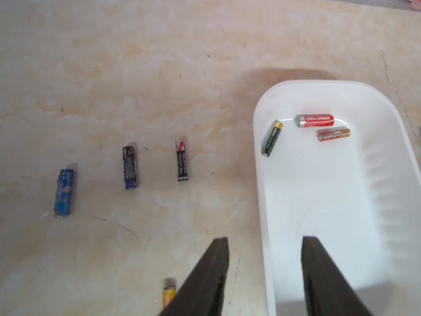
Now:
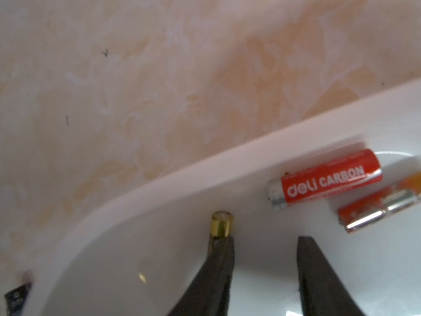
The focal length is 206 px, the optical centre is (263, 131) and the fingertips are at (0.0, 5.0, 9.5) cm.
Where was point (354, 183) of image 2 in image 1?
[325, 121]
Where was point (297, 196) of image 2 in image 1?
[307, 123]
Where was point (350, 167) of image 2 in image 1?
[324, 116]
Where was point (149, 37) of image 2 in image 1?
[232, 56]
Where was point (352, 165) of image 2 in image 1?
[325, 116]
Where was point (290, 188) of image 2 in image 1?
[305, 119]
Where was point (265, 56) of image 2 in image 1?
[279, 76]
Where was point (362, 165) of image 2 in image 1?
[329, 116]
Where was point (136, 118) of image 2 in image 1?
[220, 84]
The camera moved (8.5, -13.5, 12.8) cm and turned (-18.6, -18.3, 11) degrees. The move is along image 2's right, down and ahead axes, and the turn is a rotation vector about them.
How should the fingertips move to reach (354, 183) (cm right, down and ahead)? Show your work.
Same point in image 1: (325, 121)
Lens distortion: small
With the camera's turn undone = (325, 121) rotated by (18.6, 18.3, -11) degrees = (406, 19)
Shift in y = 19 − 183 = -164 px
Pixels from centre = 19 − 131 = -112 px
Depth = (focal length × move down − pixels from centre × move ahead) ÷ shift = (206 × (-13.5) − (-112) × 12.8) ÷ (-164) = (-2781 − (-1433.6)) ÷ (-164) = -1347.4 ÷ (-164) = 8.2 cm
Right of the camera ≈ 3.6 cm
Down from the camera ≈ 1.9 cm
From the fingertips = (right, down, depth) − fingertips = (3.6, 1.9, 8.2) − (0.0, 5.0, 9.5) = (3.6, -3.1, -1.3) cm
Would the fingertips close on that exact spot? no
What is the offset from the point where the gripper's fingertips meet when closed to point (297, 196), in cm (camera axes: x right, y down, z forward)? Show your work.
Same point in image 1: (307, 123)
Lens distortion: small
With the camera's turn undone = (307, 123) rotated by (18.6, 18.3, -11) degrees = (381, 28)
Shift in y = 28 − 196 = -168 px
Pixels from centre = 28 − 131 = -103 px
Depth = (focal length × move down − pixels from centre × move ahead) ÷ shift = (206 × (-13.5) − (-103) × 12.8) ÷ (-168) = (-2781 − (-1318.4)) ÷ (-168) = -1462.6 ÷ (-168) = 8.7 cm
Right of the camera ≈ 1.4 cm
Down from the camera ≈ 2.5 cm
From the fingertips = (right, down, depth) − fingertips = (1.4, 2.5, 8.7) − (0.0, 5.0, 9.5) = (1.4, -2.5, -0.8) cm
Would the fingertips close on that exact spot? no
